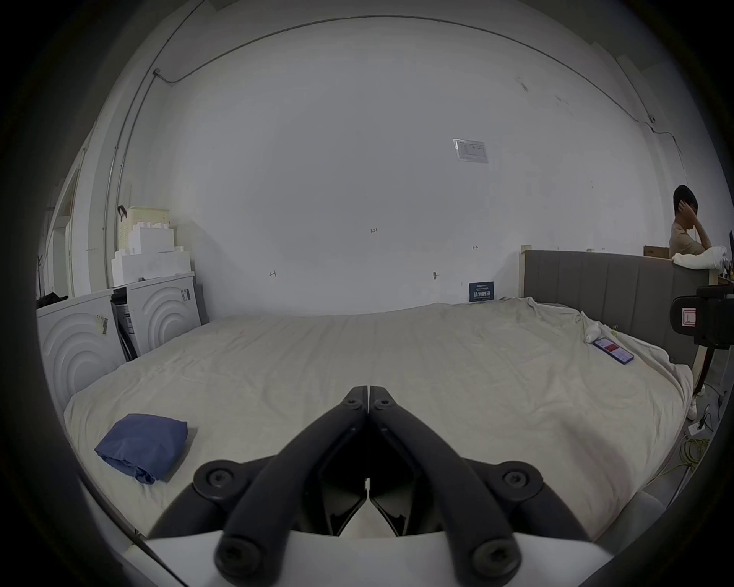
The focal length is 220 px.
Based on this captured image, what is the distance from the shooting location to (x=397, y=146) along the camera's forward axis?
3.606 ft

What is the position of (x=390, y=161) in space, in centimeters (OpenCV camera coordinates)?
(13.4, -78.5, 112.0)

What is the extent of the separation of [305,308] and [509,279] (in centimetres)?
131.3

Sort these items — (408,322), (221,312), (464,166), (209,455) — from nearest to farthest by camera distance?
(209,455) → (408,322) → (464,166) → (221,312)

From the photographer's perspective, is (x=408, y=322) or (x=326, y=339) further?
(x=408, y=322)

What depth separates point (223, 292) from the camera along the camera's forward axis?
1296 mm

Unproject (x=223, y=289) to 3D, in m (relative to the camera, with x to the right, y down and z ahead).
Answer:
(-0.998, -0.031, 1.293)

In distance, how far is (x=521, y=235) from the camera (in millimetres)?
1160

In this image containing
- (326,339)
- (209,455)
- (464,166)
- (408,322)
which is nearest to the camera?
(209,455)

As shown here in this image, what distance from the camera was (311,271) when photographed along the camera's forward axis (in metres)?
1.25

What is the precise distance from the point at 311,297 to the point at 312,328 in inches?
13.08

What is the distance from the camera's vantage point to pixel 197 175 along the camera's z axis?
1.14m

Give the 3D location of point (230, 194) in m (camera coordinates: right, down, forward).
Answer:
(-0.927, -0.673, 1.173)

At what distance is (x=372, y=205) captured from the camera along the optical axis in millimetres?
1173

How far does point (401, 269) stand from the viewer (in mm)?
1231

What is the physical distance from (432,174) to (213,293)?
165.7 centimetres

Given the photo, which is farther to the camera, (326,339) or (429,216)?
(429,216)

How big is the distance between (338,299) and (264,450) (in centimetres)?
101.1

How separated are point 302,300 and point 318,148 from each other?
37.49 inches

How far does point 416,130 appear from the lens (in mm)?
1071

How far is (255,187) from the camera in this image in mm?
1165

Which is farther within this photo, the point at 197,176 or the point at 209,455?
the point at 197,176

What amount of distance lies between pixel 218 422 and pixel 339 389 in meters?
0.30
